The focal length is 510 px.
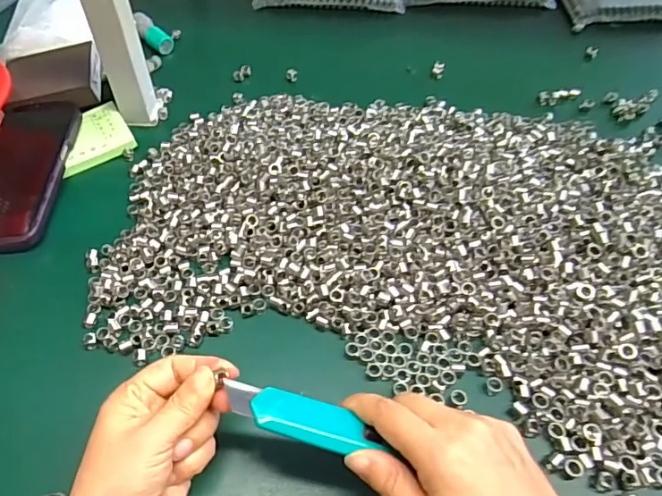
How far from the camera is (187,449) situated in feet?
0.893

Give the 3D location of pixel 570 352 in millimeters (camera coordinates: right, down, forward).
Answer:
(159, 71, 358)

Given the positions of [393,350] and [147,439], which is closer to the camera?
[147,439]

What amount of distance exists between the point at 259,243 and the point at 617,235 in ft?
0.901

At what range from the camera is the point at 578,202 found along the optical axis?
447 millimetres

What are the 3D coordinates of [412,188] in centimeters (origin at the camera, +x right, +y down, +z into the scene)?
(6.5, -4.8, 43.1)

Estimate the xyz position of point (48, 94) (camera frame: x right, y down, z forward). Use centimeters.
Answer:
(-28.1, -15.2, 48.9)

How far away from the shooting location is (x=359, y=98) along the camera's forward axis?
0.556 metres

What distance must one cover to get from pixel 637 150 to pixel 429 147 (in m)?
0.196

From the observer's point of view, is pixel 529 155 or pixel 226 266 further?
pixel 529 155

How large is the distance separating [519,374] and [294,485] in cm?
16.7

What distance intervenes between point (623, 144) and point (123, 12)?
46.0 cm

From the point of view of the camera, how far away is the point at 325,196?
1.400ft

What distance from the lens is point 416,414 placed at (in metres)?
0.272

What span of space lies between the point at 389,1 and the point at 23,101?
447 mm

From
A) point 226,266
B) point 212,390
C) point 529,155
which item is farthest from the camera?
point 529,155

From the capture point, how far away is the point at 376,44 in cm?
62.5

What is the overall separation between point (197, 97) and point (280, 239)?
9.24 inches

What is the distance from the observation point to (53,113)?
49.7cm

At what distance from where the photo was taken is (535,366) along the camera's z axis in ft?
1.163

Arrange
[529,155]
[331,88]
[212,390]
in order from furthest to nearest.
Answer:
[331,88], [529,155], [212,390]

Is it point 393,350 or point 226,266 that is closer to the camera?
point 393,350

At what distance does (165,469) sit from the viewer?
0.255 m
